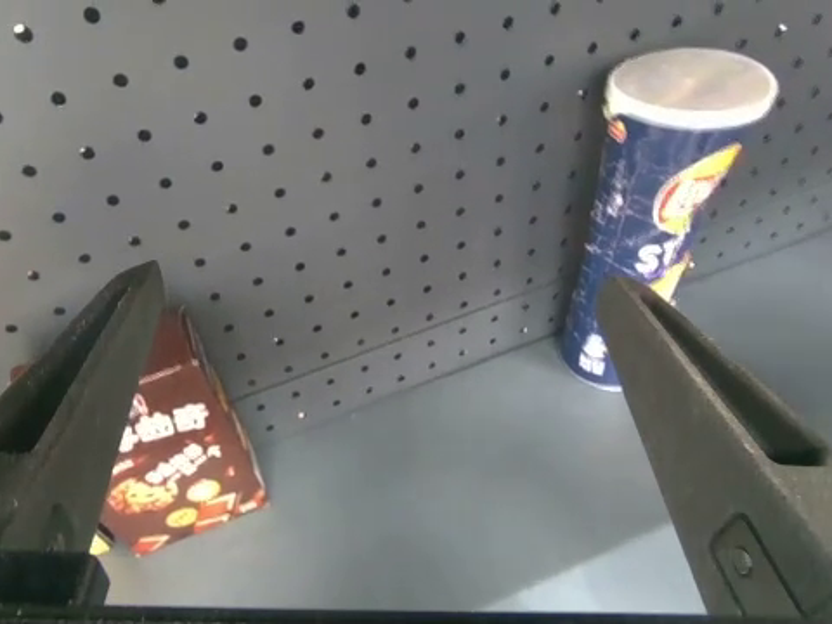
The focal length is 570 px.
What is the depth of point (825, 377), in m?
0.39
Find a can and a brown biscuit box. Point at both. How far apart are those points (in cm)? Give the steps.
Can: at (689, 94), depth ≈ 26.6 cm
Brown biscuit box: at (188, 482), depth ≈ 31.0 cm
Offset in the image plane ≈ 31.2 cm
Depth offset = 31.0 - 26.6 = 4.4 cm
Distance = √(offset in the image plane² + depth offset²) = √(31.2² + 4.4²) = 31.5 cm
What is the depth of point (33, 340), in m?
0.28
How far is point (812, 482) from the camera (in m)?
0.07
